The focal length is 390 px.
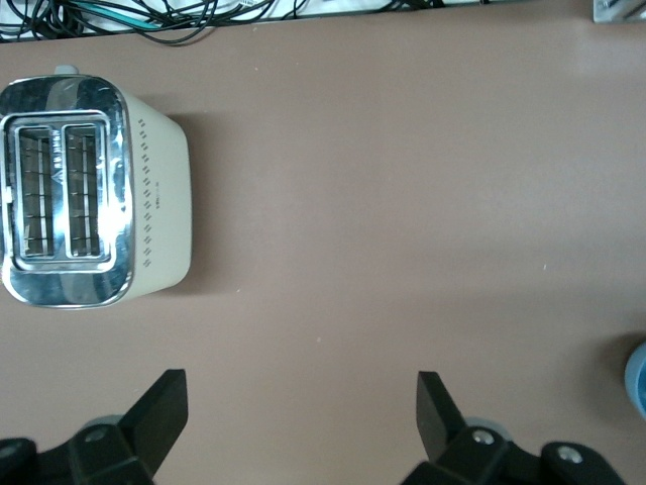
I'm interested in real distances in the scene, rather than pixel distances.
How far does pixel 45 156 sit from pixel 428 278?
51.4 centimetres

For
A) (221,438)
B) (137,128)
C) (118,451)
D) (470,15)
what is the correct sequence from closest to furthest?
(118,451)
(137,128)
(470,15)
(221,438)

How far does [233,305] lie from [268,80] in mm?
339

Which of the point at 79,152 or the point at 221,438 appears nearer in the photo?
the point at 79,152

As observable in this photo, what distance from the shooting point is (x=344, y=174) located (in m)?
0.57

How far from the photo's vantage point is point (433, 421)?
0.12 meters

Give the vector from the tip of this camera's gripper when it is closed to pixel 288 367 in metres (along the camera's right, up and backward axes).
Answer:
(-0.047, -0.119, -0.425)

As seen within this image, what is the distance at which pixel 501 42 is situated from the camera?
553mm

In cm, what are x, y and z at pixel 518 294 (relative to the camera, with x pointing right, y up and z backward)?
(27.8, -6.9, -56.4)

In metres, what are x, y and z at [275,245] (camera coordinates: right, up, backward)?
(-0.076, 0.003, -0.584)

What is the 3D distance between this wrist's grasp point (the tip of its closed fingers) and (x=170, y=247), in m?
0.39

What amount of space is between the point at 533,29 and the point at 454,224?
29.6cm

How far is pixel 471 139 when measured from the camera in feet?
1.84

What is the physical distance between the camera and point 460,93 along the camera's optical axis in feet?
1.83

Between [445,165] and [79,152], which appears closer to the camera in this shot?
[79,152]

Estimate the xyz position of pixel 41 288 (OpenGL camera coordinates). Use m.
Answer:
(-0.311, -0.046, -0.425)

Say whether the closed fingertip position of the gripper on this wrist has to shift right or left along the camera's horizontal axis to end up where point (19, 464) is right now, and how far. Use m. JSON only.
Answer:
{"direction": "left", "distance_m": 0.065}

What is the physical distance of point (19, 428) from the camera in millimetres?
621

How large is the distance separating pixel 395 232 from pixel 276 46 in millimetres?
325

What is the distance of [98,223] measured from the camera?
417 millimetres

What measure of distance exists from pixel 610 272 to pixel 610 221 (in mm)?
72

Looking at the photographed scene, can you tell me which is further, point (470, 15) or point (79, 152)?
point (470, 15)

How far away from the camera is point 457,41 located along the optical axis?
0.56 m

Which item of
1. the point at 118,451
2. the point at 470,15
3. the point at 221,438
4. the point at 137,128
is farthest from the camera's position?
the point at 221,438

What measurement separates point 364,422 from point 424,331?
16.4 cm

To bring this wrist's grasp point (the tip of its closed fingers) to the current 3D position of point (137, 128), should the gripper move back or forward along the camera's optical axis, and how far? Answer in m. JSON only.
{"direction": "forward", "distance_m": 0.266}

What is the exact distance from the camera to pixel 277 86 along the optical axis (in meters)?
0.57
